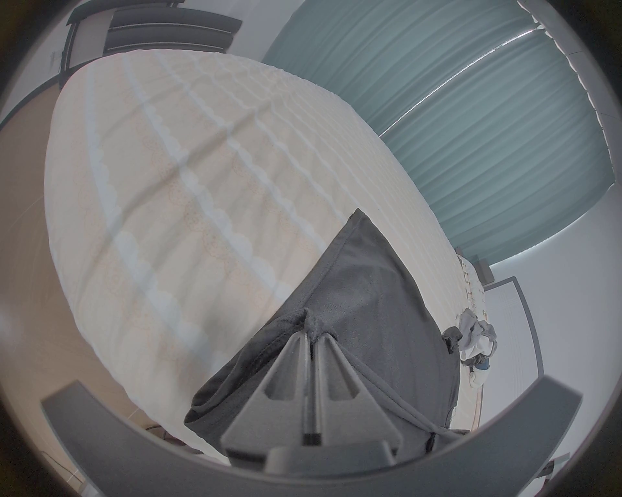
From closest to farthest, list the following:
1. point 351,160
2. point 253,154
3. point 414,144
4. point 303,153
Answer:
point 253,154, point 303,153, point 351,160, point 414,144

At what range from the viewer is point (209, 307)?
0.11 meters

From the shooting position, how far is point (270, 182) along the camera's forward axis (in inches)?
7.61

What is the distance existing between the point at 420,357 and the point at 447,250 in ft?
2.97

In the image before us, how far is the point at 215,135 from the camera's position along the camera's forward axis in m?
0.16

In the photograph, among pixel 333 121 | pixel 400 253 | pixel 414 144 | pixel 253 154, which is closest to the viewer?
pixel 253 154

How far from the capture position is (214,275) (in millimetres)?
119

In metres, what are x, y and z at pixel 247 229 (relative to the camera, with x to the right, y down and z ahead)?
(-0.059, -0.018, 0.152)

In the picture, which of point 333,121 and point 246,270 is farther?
point 333,121

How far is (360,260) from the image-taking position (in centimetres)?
22.1

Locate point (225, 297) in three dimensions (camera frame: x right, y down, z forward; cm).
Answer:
(-6.5, 3.7, 11.8)

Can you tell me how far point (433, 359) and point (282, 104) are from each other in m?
0.66

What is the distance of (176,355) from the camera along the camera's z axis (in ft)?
0.27

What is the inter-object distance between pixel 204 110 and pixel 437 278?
0.72 m

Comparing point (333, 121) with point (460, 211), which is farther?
point (460, 211)

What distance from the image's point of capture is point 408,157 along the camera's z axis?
4.064 ft

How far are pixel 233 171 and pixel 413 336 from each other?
1.189ft

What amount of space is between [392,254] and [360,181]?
19.3 cm

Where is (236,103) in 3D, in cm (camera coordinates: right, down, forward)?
(-12.5, -24.5, 21.3)

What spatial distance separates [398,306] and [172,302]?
0.28 metres

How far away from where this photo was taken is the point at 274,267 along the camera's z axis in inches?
6.05

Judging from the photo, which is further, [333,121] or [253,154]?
[333,121]

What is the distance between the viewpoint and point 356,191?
331 millimetres
